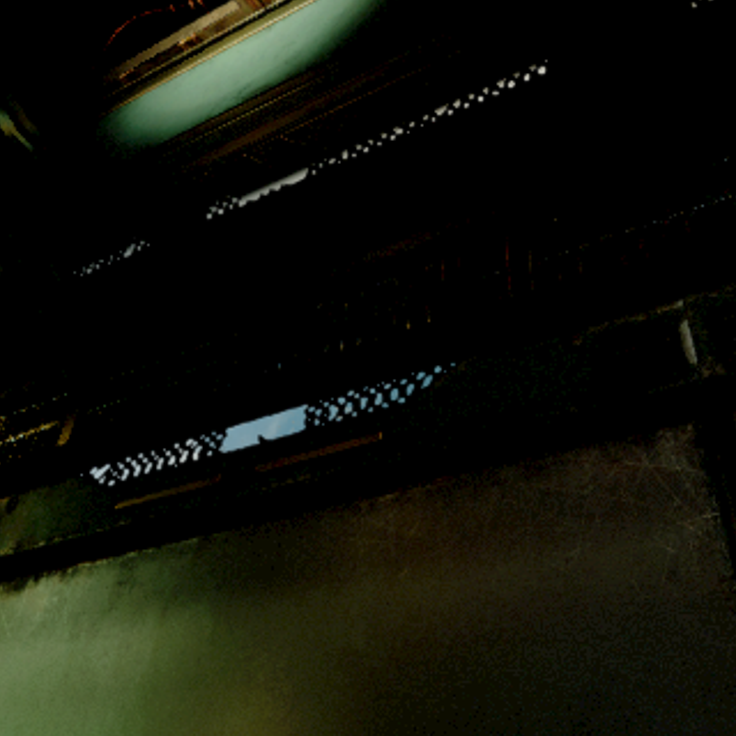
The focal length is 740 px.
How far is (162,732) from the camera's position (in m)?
2.63

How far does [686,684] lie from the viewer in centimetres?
176

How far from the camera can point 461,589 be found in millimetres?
2246

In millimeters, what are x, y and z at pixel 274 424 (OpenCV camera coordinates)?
(-736, 470, 6358)

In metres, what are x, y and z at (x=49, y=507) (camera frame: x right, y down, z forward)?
(-1.43, 0.63, 3.62)

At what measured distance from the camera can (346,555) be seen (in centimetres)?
256

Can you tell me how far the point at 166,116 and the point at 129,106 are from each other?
0.53m

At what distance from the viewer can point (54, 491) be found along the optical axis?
3.67m

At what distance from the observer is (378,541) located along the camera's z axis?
251 cm

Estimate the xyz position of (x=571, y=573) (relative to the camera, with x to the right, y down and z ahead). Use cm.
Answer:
(59, 59, 207)

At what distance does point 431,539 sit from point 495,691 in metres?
0.52

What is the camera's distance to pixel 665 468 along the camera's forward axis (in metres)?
2.06

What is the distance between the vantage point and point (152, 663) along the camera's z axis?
2813 mm

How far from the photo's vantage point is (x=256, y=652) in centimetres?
257
